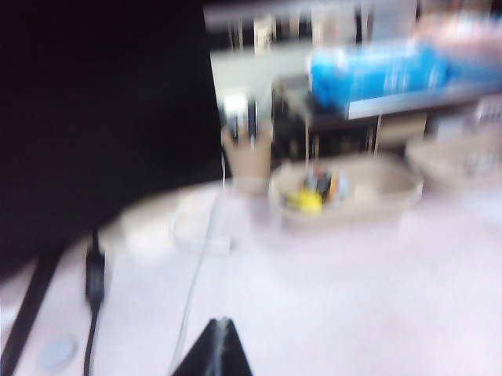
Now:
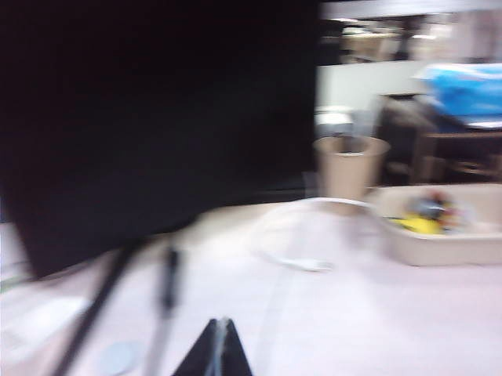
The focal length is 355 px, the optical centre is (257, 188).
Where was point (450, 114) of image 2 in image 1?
[329, 100]
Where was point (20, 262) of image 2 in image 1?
out of view
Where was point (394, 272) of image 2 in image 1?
[290, 242]
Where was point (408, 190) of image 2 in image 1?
[298, 170]
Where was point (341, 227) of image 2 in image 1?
[249, 207]
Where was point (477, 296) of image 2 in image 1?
[350, 253]
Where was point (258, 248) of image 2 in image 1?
[177, 238]
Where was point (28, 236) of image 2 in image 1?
out of view
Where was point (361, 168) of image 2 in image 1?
[260, 155]
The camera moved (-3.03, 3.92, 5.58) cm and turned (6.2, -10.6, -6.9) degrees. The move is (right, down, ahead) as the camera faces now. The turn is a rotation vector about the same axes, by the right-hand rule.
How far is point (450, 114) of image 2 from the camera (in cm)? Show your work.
Match in image 1: (329, 100)
Lens distortion: small
Corrected for the turn = (329, 100) rotated by (-6.2, 10.6, 6.9) degrees = (407, 150)
Disparity in x = 407 - 450 = -43 px
Pixels from centre = 407 - 257 = 150 px
Depth = (focal length * move right - pixels from centre * move ahead) / disparity = (355 * (-3.03) - 150 * 5.58) / (-43) = (-1075.65 - 837) / (-43) = -1912.65 / (-43) = 44.5 cm
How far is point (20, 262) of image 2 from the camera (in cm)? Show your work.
Match in image 1: out of view, so can't triangulate
Depth by eye: about 31.5 cm
